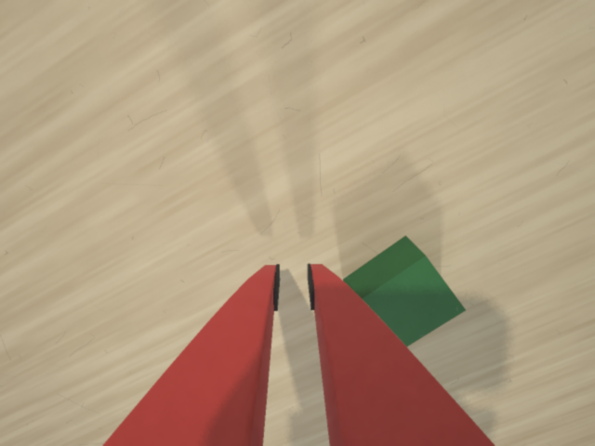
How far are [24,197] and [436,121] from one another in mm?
183

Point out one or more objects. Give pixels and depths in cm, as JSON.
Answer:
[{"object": "block", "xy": [405, 291], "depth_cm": 12.6}]

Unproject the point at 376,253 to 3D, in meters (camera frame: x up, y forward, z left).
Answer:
(-0.014, 0.147, -0.037)

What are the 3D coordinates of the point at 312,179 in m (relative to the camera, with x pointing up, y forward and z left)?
(0.019, 0.137, -0.007)

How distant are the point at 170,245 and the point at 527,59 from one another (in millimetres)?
169

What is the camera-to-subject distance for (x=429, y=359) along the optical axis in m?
0.164

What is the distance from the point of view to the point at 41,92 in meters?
0.127

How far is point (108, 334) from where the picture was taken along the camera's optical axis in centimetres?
16.1

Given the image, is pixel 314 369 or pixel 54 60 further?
pixel 314 369

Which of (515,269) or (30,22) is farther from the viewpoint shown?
(515,269)

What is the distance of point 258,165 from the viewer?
13.5cm

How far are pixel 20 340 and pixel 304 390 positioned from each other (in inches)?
5.95

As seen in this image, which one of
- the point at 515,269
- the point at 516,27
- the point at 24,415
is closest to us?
the point at 516,27

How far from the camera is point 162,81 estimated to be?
12.5 cm

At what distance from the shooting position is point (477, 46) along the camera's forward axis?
121mm

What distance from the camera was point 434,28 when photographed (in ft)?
0.392

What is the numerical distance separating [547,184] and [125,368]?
0.225 metres

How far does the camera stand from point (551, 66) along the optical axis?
123 millimetres
